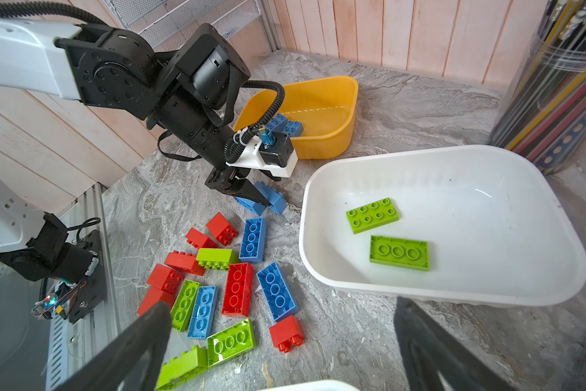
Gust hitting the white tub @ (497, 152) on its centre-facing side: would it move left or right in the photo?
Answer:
right
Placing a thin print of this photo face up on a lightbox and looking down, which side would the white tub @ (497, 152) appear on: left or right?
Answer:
right
